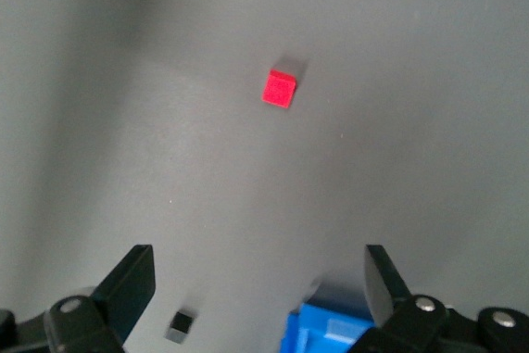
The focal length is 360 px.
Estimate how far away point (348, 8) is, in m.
0.458
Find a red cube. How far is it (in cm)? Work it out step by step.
Location: (280, 84)
Endpoints: (274, 103), (284, 74)
Apparent size = sqrt((284 - 274)^2 + (103 - 74)^2) = 31 px
Real size ≈ 4.2 cm
Depth = focal length * real size / apparent size = 360 * 4.2 / 31 = 48.8 cm
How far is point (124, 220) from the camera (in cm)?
59.4
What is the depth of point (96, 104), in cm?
51.6
